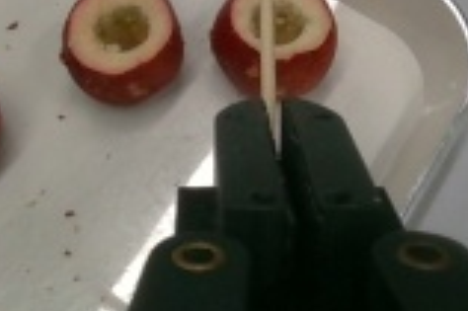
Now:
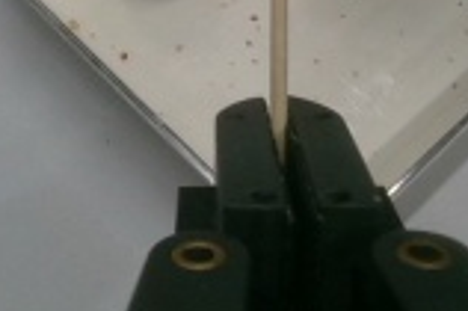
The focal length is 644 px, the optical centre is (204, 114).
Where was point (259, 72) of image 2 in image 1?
[86, 292]
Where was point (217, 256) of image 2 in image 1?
on the gripper
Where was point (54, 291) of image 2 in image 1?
out of view
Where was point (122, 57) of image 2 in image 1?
out of view
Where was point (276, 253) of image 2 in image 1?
on the gripper
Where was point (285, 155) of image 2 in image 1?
on the gripper
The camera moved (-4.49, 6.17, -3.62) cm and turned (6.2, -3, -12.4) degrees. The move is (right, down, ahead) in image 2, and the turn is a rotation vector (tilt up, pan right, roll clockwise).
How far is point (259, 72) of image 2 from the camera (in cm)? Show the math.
In image 1: (86, 292)
Lens distortion: small
With the camera's turn undone = (86, 292) rotated by (-6.2, 3, 12.4) degrees = (73, 340)
Shift in y = 340 - 72 = 268 px
Pixels from centre = 340 - 114 = 226 px
Depth = (focal length · move down - pixels from centre · move ahead) / shift = (644 · 6.17 - 226 · (-3.62)) / 268 = (3973.48 - (-818.12)) / 268 = 4791.6 / 268 = 17.9 cm
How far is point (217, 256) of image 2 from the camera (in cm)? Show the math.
In image 1: it moves with the camera, so can't triangulate
Depth ≈ 6.8 cm
